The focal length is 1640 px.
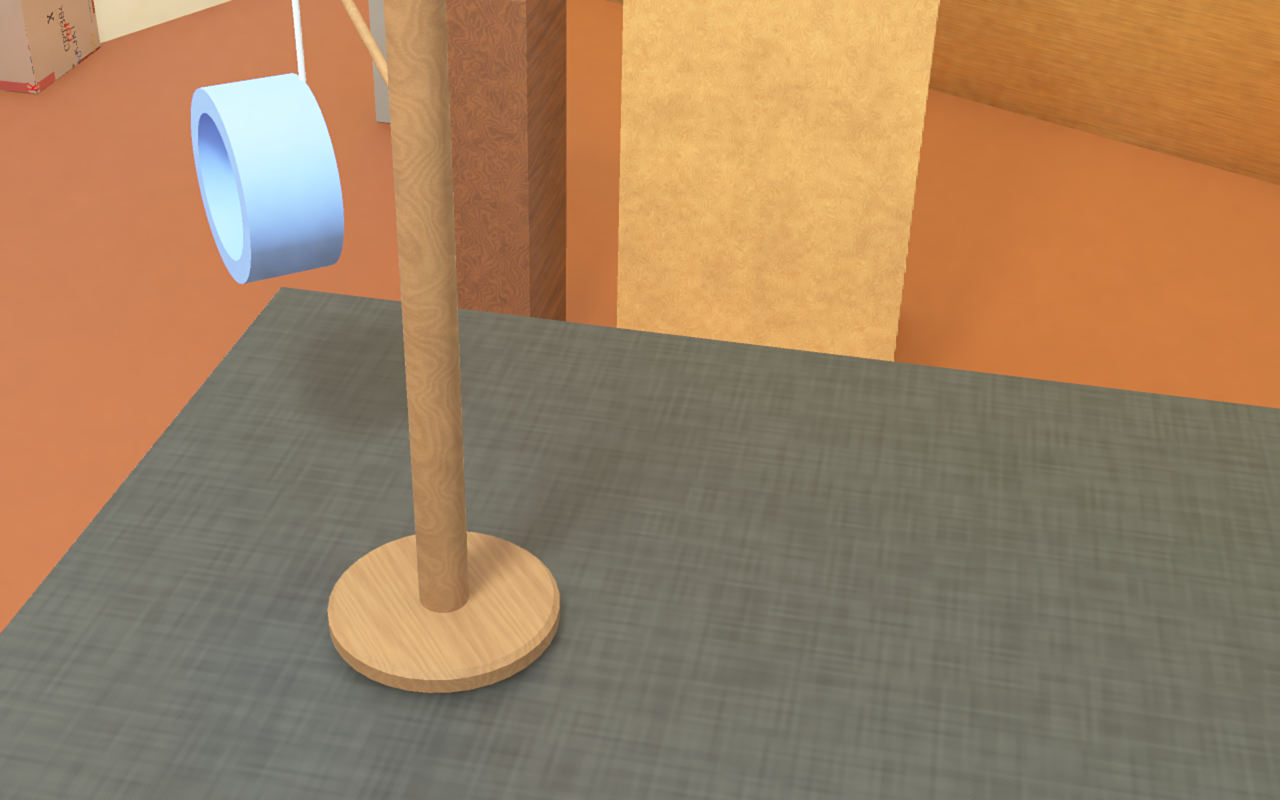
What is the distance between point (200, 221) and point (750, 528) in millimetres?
1981

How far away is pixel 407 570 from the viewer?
83.6 cm

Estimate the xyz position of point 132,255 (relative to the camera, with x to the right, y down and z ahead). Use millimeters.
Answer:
(-799, -227, 2574)

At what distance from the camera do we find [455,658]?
0.780 m

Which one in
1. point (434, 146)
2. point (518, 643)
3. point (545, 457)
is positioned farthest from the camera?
point (545, 457)

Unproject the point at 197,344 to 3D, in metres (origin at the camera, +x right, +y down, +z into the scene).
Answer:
(-0.636, -0.080, 2.350)

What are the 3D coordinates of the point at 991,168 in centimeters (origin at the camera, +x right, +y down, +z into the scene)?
(63.1, -41.6, 293.7)

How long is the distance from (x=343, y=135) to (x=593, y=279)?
0.709 metres

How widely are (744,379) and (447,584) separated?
0.297 m

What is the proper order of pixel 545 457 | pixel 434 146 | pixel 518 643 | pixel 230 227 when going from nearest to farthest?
1. pixel 434 146
2. pixel 518 643
3. pixel 230 227
4. pixel 545 457

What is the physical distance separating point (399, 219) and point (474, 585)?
0.215 metres

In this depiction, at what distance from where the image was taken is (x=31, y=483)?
205.5 cm

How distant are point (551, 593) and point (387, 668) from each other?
0.094 metres

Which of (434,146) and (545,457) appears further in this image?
(545,457)

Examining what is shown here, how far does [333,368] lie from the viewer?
3.366 ft

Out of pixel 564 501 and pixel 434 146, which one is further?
pixel 564 501

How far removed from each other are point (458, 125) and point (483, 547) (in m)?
1.139

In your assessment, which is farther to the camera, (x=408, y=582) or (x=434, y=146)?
(x=408, y=582)

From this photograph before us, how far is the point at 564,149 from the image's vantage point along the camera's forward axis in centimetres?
210.5

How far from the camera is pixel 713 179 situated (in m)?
1.914

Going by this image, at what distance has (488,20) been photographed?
1836mm

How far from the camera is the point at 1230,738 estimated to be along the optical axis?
0.768 m

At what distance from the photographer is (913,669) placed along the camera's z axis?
0.803 meters
